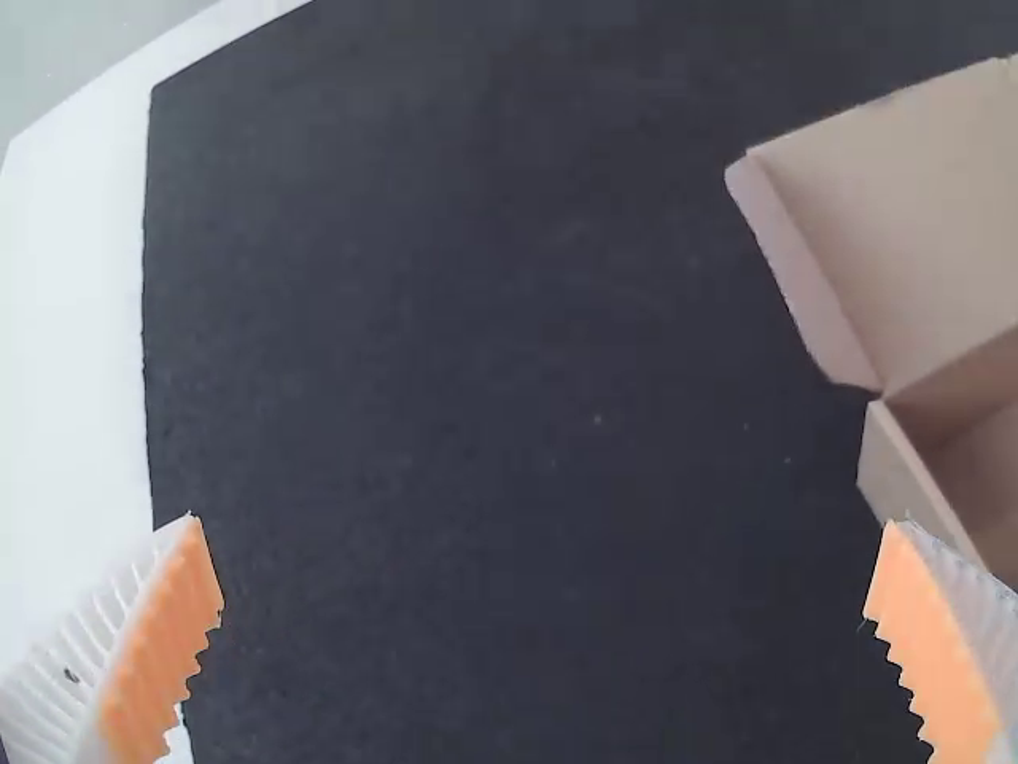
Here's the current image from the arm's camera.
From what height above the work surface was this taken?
approx. 40.6 centimeters
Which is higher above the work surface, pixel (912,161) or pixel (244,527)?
pixel (912,161)
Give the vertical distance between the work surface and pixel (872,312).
approx. 10.1 centimeters
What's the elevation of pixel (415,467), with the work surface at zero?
approx. 0.0 centimeters
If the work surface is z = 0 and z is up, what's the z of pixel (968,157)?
approx. 11.7 centimeters
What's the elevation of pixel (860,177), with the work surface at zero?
approx. 12.0 centimeters
